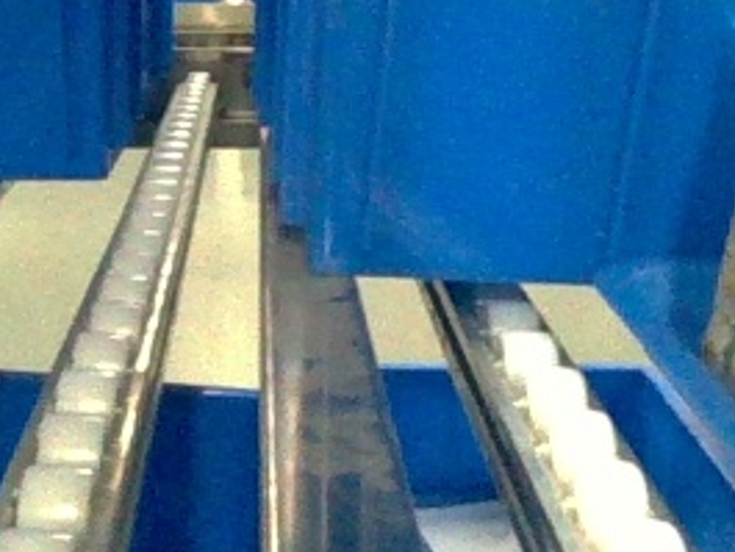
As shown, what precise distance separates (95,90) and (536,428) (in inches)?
15.24

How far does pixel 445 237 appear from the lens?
1.496 feet

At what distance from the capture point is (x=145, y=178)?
70.1 cm

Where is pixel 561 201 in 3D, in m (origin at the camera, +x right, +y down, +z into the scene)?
(0.077, -0.030, 0.456)

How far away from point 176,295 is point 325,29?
188mm

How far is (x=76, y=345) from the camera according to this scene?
45.1cm

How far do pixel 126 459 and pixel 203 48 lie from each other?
75.5 centimetres

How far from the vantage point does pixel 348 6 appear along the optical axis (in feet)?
1.366

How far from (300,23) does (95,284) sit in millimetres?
180

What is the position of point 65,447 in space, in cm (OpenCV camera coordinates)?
(-10.2, 5.8, 37.3)

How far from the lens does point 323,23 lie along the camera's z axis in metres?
0.420

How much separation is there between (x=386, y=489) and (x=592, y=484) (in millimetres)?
63

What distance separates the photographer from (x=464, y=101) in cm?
43.5

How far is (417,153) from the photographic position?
441 millimetres

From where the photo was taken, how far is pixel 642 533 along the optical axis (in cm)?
32.0

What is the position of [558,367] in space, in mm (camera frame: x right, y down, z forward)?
(72, 35, 437)

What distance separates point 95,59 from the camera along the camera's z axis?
2.191 ft
